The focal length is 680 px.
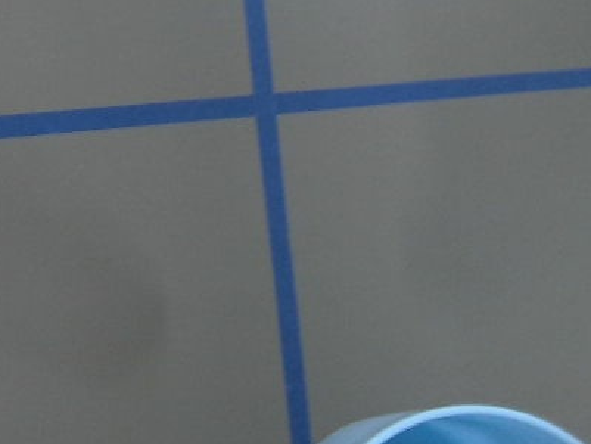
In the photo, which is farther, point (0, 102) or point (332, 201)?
point (332, 201)

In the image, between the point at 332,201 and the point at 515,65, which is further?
the point at 515,65

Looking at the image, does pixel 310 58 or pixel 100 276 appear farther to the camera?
pixel 310 58

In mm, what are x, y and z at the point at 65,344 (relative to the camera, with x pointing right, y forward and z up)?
(-102, 298, -54)

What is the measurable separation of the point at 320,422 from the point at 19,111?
0.200 m

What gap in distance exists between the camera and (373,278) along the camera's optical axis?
13.37 inches

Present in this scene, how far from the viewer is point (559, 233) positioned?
36.9cm

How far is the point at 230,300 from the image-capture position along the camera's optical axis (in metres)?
0.320

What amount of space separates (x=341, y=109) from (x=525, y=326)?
14.8 cm

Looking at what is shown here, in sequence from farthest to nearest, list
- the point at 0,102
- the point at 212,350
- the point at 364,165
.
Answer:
the point at 364,165 > the point at 212,350 > the point at 0,102

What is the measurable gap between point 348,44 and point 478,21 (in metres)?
0.072

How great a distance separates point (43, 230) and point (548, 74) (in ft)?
0.877

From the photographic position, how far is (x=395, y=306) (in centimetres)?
34.3

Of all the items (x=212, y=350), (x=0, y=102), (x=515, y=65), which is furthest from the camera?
(x=515, y=65)

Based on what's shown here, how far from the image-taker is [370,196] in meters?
0.339

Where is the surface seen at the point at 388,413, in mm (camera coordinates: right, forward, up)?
(45, 342, -94)

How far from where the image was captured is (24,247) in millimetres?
293

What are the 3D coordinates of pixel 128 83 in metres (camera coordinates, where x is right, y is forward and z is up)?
(-0.076, 0.306, 0.063)

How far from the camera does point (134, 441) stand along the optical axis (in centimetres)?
30.7

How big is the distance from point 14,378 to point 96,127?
0.116m

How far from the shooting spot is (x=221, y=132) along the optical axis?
318 mm

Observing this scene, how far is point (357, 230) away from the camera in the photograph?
337 millimetres
